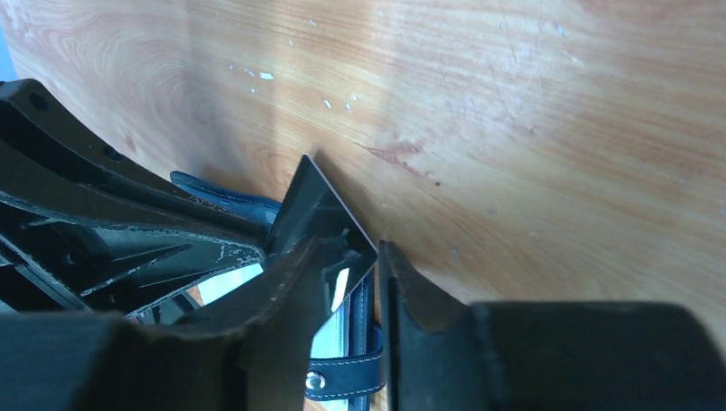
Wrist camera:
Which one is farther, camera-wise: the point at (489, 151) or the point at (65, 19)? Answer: The point at (65, 19) is further.
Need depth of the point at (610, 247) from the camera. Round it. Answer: I'd estimate 0.10 meters.
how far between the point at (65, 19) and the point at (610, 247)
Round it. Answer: I get 0.41 meters.
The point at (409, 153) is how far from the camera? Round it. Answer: About 0.13 meters.
